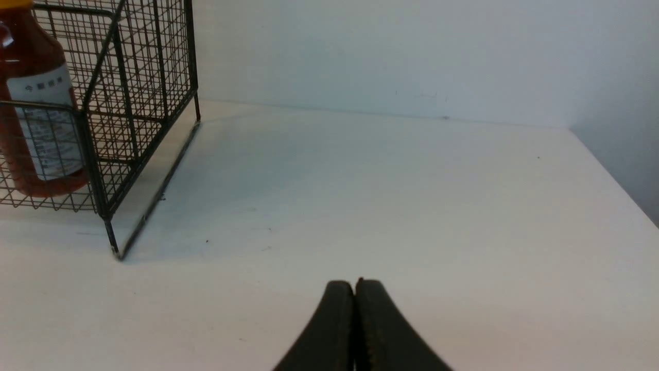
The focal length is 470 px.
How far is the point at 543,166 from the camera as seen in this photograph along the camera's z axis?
51.3cm

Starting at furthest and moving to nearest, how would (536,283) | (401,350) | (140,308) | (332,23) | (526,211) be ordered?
(332,23), (526,211), (536,283), (140,308), (401,350)

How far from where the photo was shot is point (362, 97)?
1.876ft

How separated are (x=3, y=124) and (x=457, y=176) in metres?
0.39

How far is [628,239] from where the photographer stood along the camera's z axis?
0.42 m

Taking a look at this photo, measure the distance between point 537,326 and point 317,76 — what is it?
19.42 inches

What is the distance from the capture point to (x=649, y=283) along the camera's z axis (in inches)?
14.67

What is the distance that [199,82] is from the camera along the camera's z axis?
564mm

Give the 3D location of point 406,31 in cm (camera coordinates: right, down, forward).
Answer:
(8.5, -17.7, 52.2)

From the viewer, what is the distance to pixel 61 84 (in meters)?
0.32

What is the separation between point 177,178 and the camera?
430mm

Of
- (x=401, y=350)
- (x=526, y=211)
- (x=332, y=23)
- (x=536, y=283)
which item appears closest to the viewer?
(x=401, y=350)

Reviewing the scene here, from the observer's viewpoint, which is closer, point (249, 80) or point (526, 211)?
point (526, 211)

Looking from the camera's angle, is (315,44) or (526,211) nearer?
(526,211)

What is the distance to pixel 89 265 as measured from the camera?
1.085 ft

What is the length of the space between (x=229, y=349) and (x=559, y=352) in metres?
0.24

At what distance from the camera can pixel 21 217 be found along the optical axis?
36.5cm

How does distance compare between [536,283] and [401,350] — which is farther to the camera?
[536,283]

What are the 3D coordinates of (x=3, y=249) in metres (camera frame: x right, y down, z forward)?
(-0.233, 0.042, 0.334)

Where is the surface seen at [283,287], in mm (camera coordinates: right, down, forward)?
(-33, 69, 332)

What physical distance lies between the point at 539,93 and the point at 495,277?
0.30 metres

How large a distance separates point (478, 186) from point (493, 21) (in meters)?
0.19

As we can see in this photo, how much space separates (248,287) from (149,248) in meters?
0.09
